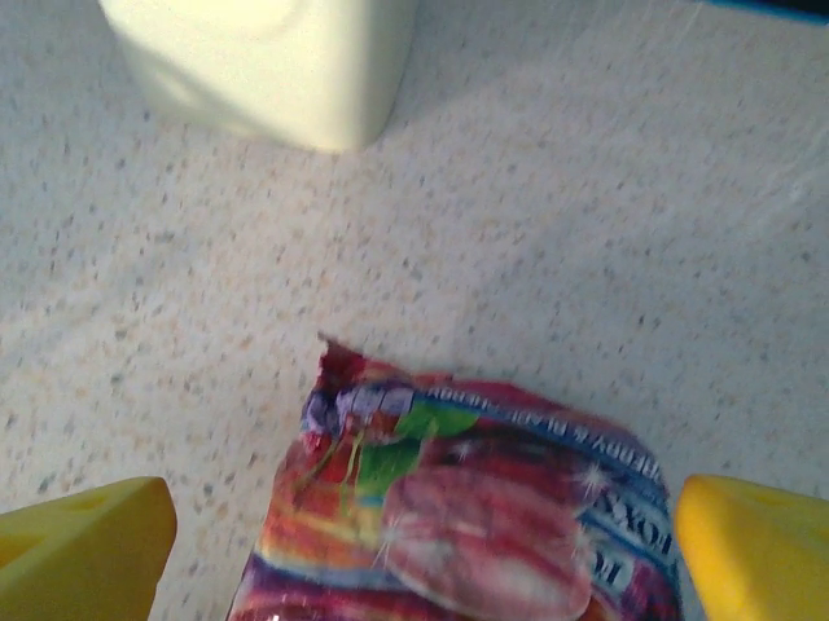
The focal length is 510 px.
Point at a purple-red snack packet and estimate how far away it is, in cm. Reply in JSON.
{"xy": [479, 505], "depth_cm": 12.2}
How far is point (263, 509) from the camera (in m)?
0.15
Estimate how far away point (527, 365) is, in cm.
19.2
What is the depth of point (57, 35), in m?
0.26
